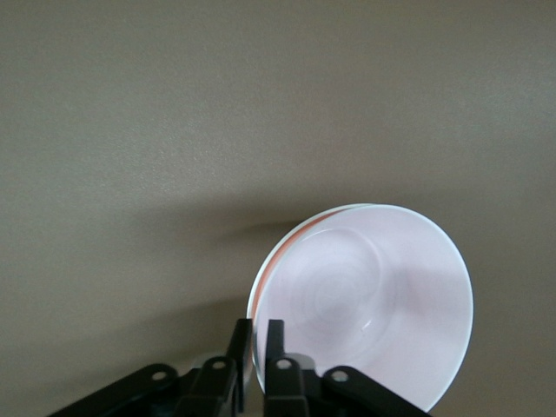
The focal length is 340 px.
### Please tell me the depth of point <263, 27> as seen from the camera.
0.195 m

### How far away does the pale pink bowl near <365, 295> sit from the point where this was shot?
0.213 m

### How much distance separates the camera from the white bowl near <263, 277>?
0.173 m

